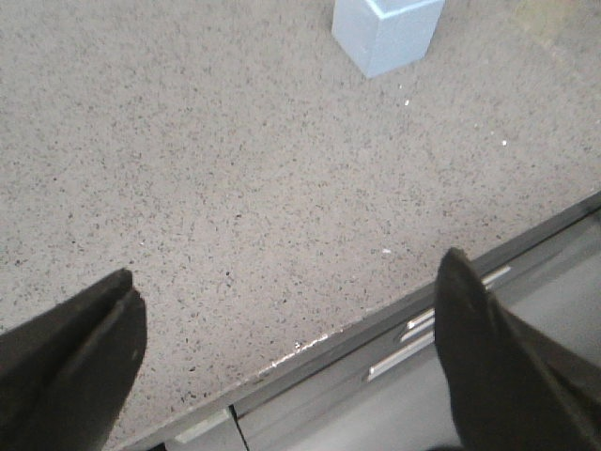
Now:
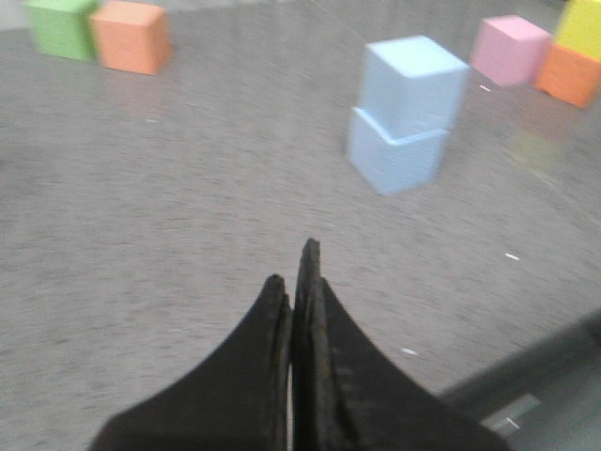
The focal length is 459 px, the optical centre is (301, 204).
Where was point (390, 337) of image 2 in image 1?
[369, 238]
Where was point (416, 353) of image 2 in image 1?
[394, 253]
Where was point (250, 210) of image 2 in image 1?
[218, 104]
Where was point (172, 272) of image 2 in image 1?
[136, 178]
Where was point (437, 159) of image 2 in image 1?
[429, 31]
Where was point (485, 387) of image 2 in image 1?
hidden
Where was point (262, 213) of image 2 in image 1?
[232, 106]
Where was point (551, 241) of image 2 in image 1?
[549, 122]
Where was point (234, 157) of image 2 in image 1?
[197, 38]
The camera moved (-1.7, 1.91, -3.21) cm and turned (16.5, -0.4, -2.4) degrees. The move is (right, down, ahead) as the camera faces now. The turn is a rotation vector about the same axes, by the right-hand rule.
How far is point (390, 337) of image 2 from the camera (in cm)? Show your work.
Match in image 1: (369, 238)
Lens distortion: small
Corrected for the turn = (369, 238) rotated by (-16.5, 0.4, 2.4) degrees = (372, 381)
Disparity in y = 381 − 337 = 44 px
Pixels from centre = 381 − 204 = 177 px
Depth = (focal length × move down − pixels from centre × move ahead) / disparity = (459 × 1.91 − 177 × (-3.21)) / 44 = (876.69 − (-568.17)) / 44 = 1444.86 / 44 = 32.8 cm
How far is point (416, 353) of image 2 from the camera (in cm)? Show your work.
Match in image 1: (394, 253)
Lens distortion: small
Corrected for the turn = (394, 253) rotated by (-16.5, 0.4, 2.4) degrees = (400, 400)
Disparity in y = 400 − 353 = 47 px
Pixels from centre = 400 − 204 = 196 px
Depth = (focal length × move down − pixels from centre × move ahead) / disparity = (459 × 1.91 − 196 × (-3.21)) / 47 = (876.69 − (-629.16)) / 47 = 1505.85 / 47 = 32.0 cm
